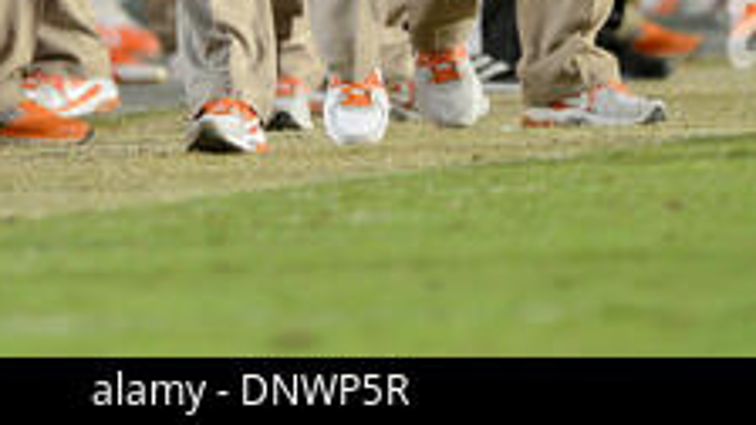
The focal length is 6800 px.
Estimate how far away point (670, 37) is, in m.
19.141
